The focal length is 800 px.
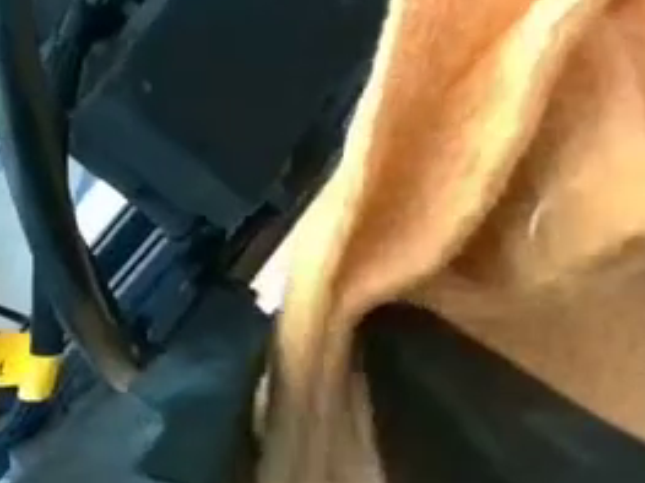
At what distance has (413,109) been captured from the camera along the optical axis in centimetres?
10.1

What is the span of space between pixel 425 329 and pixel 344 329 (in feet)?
0.04

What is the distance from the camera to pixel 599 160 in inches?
4.29

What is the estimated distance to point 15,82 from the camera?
0.10m

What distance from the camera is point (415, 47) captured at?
3.90 inches

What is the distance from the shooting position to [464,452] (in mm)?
72

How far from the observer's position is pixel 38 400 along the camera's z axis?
159 millimetres

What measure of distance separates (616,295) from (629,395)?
0.070ft

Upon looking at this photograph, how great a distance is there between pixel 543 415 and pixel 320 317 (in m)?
0.03

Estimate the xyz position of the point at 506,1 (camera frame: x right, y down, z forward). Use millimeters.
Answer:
(24, -32, 105)

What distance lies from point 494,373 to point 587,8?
4.8 centimetres

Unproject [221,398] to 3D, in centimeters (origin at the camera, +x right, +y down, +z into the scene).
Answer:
(-0.9, 1.4, 7.0)

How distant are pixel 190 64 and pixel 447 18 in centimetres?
4.8

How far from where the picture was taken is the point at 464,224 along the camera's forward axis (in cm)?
10.0

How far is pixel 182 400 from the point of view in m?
0.07

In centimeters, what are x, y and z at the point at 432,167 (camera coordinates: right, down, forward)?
(1.4, -0.9, 10.2)

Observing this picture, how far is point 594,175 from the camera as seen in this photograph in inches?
4.28
